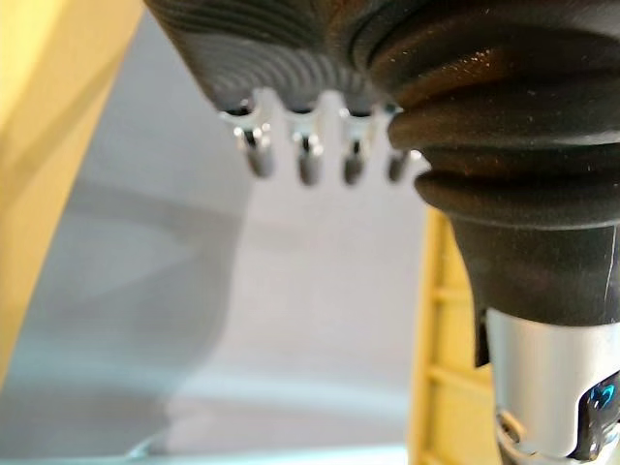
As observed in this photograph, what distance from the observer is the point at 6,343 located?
32.3cm

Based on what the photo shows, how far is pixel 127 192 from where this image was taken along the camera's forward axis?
0.64 metres

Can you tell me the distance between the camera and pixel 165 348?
0.65 metres

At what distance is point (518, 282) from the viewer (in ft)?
0.29

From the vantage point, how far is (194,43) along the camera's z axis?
0.07 meters

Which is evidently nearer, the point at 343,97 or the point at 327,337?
the point at 343,97

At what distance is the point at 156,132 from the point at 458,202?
76.3 cm

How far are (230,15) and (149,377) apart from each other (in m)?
0.74

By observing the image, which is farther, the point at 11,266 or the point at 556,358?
the point at 11,266

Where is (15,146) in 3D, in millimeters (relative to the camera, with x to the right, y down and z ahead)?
(-269, -84, 257)

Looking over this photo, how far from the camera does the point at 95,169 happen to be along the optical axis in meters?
0.62

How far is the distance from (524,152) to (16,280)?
0.46 m

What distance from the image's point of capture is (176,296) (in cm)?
66.3

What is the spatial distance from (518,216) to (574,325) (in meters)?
0.04

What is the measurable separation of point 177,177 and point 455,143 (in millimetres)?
725

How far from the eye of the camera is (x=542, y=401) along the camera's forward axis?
9.7 cm

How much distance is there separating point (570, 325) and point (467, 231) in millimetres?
38

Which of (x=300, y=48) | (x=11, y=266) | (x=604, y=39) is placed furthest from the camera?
(x=11, y=266)

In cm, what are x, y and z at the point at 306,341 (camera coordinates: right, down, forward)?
(-3.5, 26.6, 78.9)

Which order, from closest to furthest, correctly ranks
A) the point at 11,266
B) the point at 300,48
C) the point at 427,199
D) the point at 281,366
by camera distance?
the point at 300,48 → the point at 427,199 → the point at 11,266 → the point at 281,366

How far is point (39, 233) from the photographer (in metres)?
0.34

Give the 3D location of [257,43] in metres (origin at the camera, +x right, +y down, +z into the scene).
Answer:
(-0.015, -0.047, 0.070)

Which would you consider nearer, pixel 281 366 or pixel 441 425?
pixel 441 425
